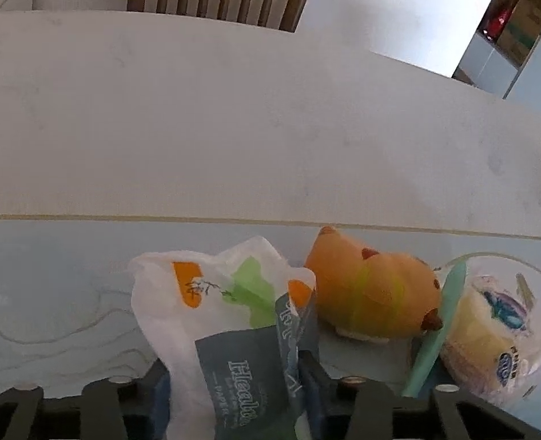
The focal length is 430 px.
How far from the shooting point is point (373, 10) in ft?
3.651

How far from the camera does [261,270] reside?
0.507 feet

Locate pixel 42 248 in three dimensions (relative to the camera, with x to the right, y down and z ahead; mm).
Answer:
(-122, 13, 207)

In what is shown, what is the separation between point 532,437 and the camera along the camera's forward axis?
0.209 ft

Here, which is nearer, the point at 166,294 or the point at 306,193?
the point at 166,294

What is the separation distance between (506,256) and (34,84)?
0.412 m

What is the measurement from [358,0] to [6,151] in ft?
3.625

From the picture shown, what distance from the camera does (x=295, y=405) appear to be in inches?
5.08

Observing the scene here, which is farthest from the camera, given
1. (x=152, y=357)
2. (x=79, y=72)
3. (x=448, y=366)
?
(x=79, y=72)

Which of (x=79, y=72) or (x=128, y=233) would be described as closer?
(x=128, y=233)

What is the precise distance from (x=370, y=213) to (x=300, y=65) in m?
0.205

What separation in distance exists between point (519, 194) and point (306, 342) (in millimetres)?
365

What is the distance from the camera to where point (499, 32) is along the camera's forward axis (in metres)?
2.415

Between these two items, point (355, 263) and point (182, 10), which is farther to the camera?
point (182, 10)

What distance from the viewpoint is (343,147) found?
13.56 inches

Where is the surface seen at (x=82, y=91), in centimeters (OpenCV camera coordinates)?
(-14.7, -10.4, 30.7)

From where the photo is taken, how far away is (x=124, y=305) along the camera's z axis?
0.200 meters

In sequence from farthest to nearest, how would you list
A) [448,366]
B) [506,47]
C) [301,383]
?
[506,47], [448,366], [301,383]

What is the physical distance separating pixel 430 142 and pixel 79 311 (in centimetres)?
34.9

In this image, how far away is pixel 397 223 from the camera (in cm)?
30.1

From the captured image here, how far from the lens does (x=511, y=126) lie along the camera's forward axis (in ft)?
1.719

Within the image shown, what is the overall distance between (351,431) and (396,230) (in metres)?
0.233

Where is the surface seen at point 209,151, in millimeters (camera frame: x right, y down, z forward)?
(-42, -48, 294)
